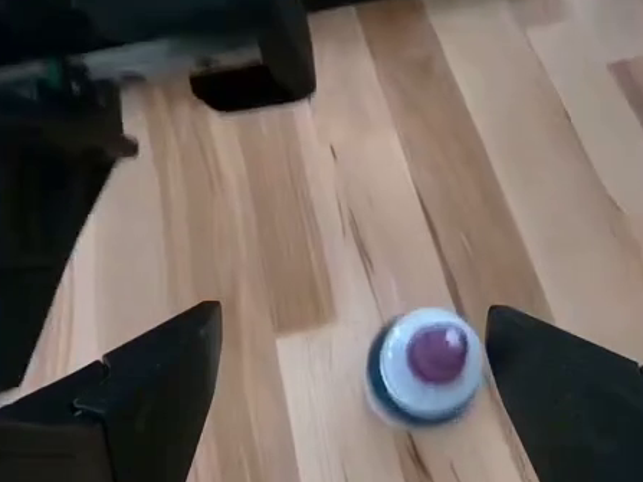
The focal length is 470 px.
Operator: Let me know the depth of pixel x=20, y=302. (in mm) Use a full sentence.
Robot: Along the camera's viewing axis, pixel x=20, y=302 is 125 millimeters out.
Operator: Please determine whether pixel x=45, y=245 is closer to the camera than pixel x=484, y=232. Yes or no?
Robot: yes
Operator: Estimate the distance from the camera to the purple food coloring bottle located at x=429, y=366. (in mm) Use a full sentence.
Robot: Along the camera's viewing axis, the purple food coloring bottle located at x=429, y=366 is 118 millimeters out.
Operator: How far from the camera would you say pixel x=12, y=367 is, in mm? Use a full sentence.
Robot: From the look of it, pixel x=12, y=367 is 125 millimeters from the camera.
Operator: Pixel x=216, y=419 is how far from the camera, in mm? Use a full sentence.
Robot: From the look of it, pixel x=216, y=419 is 213 millimeters from the camera.
